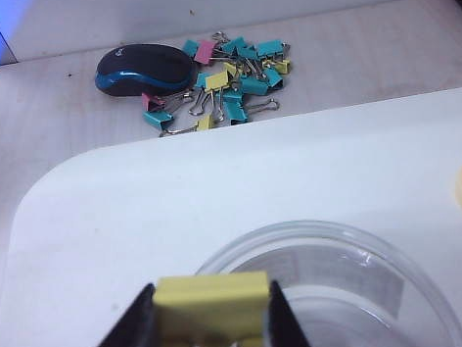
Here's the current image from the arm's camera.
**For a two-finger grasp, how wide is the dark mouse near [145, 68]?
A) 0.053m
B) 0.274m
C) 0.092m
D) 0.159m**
A

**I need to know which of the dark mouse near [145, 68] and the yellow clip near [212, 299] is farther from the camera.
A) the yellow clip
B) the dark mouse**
B

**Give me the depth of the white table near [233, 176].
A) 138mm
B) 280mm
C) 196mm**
B

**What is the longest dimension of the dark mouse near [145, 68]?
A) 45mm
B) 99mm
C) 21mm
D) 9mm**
B

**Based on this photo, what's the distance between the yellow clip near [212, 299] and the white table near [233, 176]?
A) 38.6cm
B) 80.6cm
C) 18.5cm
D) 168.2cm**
C

